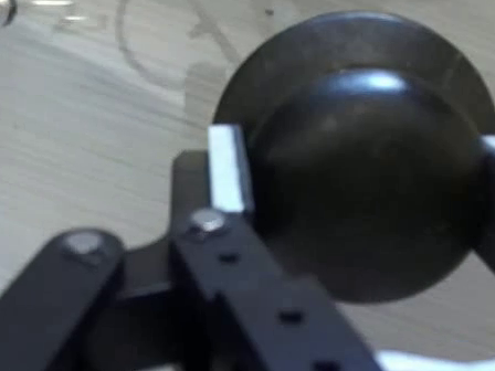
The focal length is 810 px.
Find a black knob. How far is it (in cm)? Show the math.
Pixel: (370, 186)
Edges: (315, 17), (424, 290)
Span in pixels = √((424 − 315)² + (290 − 17)²) = 294 px
Real span ≈ 5.7 cm
Distance = focal length × real span / span in pixels = 810 × 5.7 / 294 = 15.7 cm
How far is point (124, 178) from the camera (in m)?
0.278
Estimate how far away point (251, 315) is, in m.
0.097
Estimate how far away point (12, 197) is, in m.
0.282
